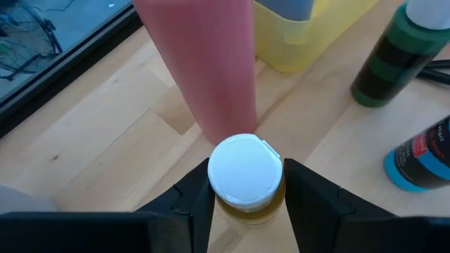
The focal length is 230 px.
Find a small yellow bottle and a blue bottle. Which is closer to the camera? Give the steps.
Small yellow bottle: pixel (245, 175), depth ≈ 8.0 cm
Blue bottle: pixel (422, 158), depth ≈ 12.9 cm
Depths: 8.0 < 12.9
Closer: small yellow bottle
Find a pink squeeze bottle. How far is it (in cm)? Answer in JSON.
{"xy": [204, 63], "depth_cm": 10.6}
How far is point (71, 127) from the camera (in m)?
0.215
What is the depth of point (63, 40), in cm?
151.0
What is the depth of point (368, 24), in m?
0.219
